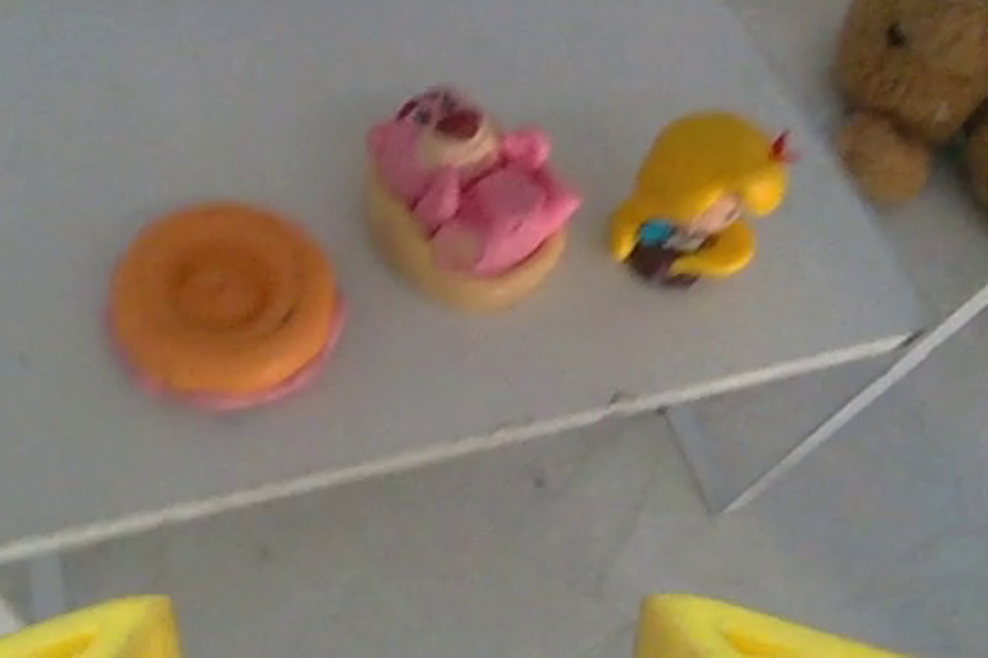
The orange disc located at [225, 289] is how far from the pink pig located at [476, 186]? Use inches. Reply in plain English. The orange disc located at [225, 289] lies at a distance from the pink pig located at [476, 186] of about 2.8 inches.
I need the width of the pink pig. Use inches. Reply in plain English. A gripper closing on the pink pig needs an opening of about 1.6 inches.
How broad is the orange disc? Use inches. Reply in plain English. A gripper closing on the orange disc needs an opening of about 2.3 inches.
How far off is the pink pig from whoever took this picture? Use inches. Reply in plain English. Relative to the camera, the pink pig sits at a depth of 10.1 inches.
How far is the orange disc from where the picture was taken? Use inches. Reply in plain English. The photo places the orange disc at a depth of 9.8 inches.
